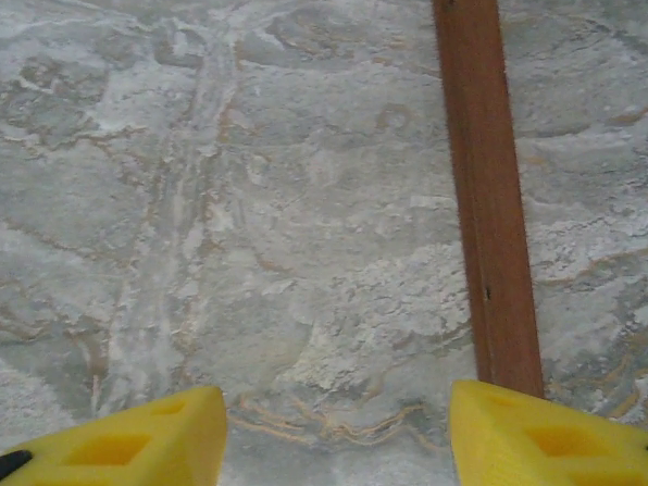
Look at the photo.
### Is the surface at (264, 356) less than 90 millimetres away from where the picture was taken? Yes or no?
No

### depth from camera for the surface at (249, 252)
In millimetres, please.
188 millimetres

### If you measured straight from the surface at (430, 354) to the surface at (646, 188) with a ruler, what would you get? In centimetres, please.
10.2 centimetres

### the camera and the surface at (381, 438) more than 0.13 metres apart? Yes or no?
Yes

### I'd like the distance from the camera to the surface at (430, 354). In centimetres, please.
17.1 centimetres

